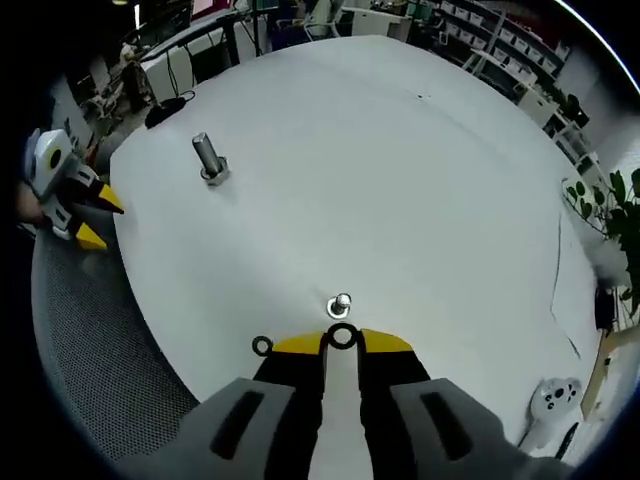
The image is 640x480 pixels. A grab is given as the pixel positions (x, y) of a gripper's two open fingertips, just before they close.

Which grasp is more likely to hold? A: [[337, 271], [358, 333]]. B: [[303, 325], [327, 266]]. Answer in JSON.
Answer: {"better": "A", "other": "misses"}

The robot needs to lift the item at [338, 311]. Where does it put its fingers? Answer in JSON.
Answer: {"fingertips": [[332, 285], [349, 323]]}

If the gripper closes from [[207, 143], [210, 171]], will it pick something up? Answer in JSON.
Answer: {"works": true}

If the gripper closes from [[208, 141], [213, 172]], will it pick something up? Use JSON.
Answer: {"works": true}

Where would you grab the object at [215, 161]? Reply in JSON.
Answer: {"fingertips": [[191, 166], [226, 146]]}

